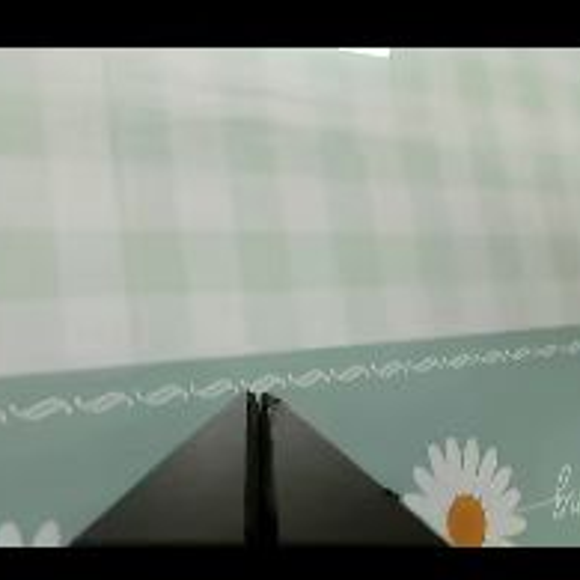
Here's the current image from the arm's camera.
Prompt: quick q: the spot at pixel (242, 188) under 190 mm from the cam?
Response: No.

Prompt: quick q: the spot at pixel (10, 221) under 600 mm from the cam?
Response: Yes.

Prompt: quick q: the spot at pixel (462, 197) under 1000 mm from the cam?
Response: Yes.

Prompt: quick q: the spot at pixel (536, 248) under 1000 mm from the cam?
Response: Yes.

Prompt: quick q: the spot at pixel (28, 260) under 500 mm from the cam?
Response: Yes.

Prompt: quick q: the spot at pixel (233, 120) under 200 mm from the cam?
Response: No.

